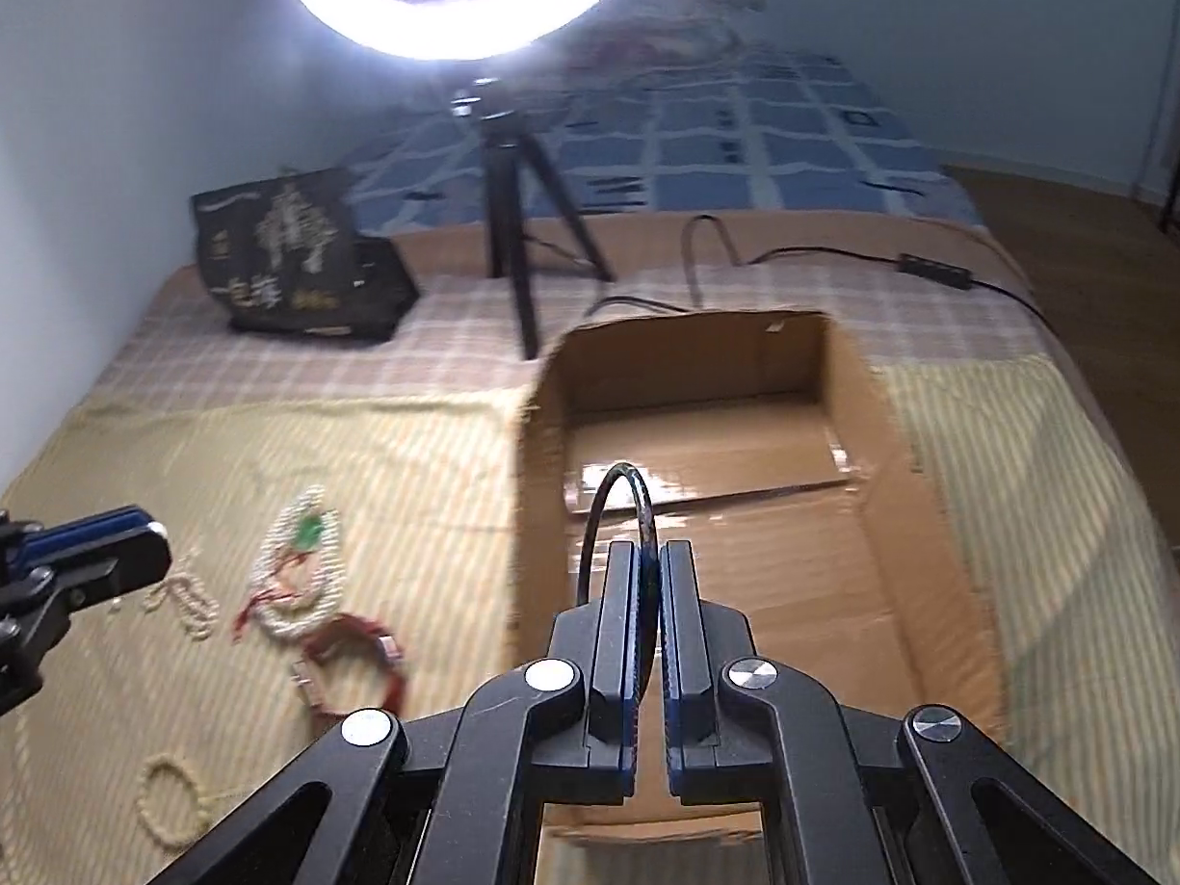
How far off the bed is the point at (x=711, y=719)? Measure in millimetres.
Relative to the bed, the height of the point at (x=711, y=719) is 176 mm.

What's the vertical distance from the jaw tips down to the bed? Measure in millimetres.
The tool tip's height over the bed is 143 mm.

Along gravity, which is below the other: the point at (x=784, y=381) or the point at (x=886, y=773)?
The one that's lower is the point at (x=784, y=381).

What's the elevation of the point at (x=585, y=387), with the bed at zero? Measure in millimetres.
Measured up from the bed, the point at (x=585, y=387) is at 25 mm.

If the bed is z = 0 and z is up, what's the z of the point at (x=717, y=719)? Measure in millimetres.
The point at (x=717, y=719) is 175 mm above the bed.

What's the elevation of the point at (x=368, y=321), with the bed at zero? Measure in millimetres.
Relative to the bed, the height of the point at (x=368, y=321) is 18 mm.

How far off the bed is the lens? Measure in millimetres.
The camera is 258 mm above the bed.

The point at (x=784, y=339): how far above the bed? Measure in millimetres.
Relative to the bed, the height of the point at (x=784, y=339) is 46 mm.

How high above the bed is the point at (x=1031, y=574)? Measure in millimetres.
The point at (x=1031, y=574) is 0 mm above the bed.

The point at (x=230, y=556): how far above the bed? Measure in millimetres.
The point at (x=230, y=556) is 0 mm above the bed.

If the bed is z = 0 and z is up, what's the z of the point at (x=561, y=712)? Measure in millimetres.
The point at (x=561, y=712) is 178 mm above the bed.

